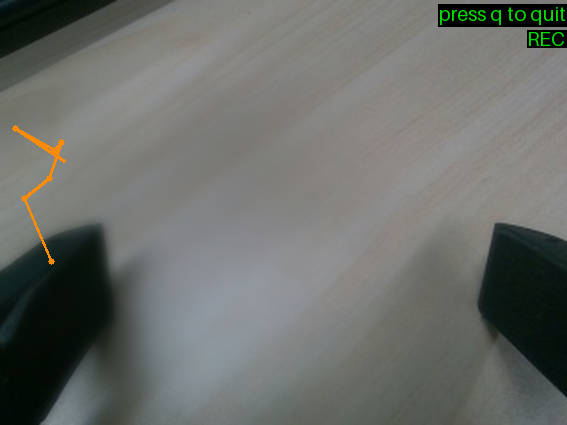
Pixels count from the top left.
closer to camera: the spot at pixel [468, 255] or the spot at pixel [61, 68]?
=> The spot at pixel [468, 255]
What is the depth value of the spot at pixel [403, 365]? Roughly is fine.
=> 5 inches
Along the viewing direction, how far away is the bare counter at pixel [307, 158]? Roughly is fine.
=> 6 inches
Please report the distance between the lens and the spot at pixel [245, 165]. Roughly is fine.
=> 6 inches
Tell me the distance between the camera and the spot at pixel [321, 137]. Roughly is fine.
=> 6 inches
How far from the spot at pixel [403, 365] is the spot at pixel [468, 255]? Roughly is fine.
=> 2 inches
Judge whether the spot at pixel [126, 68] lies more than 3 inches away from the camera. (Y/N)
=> Y
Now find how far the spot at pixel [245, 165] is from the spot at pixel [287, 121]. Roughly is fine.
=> 1 inch
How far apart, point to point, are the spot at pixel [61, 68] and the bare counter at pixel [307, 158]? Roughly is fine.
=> 5 inches
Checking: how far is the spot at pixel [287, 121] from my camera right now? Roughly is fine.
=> 6 inches
